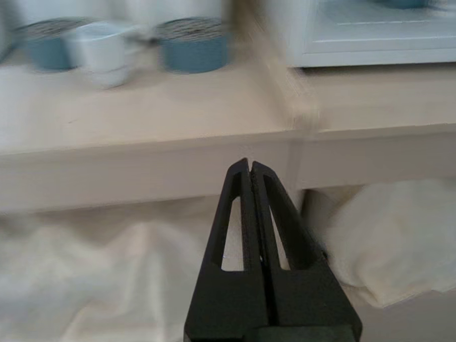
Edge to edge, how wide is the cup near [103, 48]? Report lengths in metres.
About 0.094m across.
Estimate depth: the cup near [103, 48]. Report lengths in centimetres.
Around 44.8cm.
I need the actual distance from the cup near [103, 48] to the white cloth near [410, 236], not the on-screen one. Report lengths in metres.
Roughly 0.705m.
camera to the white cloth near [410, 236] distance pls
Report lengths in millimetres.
Estimated at 722mm.
